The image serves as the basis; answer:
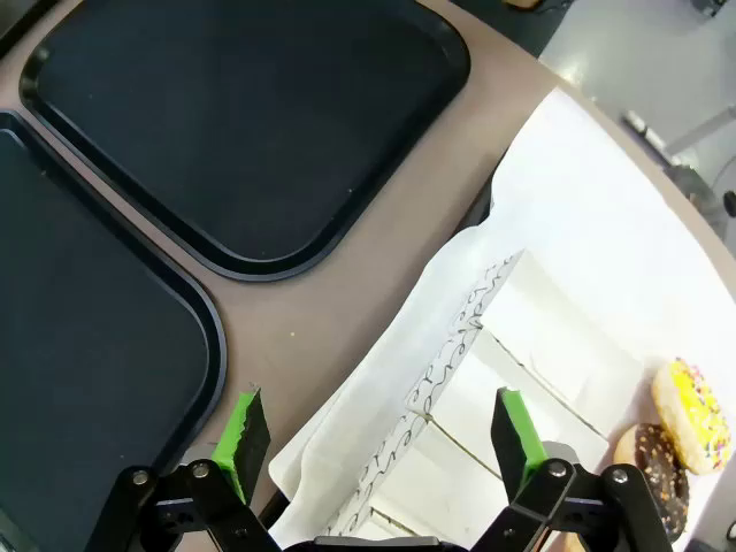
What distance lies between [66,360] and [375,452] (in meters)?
0.205

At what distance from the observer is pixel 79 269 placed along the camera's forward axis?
0.754 feet

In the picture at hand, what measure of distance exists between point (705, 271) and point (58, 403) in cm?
49.8

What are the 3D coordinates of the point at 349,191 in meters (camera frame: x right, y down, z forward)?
(-0.013, -0.059, 0.259)

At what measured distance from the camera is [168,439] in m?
0.219

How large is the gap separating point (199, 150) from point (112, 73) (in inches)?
4.70

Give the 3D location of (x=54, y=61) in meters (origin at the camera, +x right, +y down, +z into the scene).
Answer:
(-0.276, -0.196, 0.251)

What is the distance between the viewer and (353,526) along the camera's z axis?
0.592 feet

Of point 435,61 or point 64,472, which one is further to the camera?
point 435,61

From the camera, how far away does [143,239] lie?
0.785 ft

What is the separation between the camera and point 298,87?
0.268 m

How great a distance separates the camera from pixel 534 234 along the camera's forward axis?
0.242 meters

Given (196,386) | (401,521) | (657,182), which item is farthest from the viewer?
(657,182)

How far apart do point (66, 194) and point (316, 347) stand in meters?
0.211

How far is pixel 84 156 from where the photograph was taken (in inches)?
9.53

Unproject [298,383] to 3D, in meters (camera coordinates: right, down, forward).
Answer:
(-0.041, 0.058, 0.238)

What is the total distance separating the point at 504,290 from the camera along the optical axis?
0.217m

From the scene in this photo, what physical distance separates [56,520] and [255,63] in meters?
0.360

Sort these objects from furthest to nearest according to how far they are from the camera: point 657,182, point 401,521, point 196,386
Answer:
point 657,182 > point 196,386 > point 401,521

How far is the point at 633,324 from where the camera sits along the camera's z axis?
0.816ft

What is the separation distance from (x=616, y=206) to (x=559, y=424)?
15.8cm

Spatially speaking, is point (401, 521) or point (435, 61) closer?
point (401, 521)

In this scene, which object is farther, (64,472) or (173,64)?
(173,64)
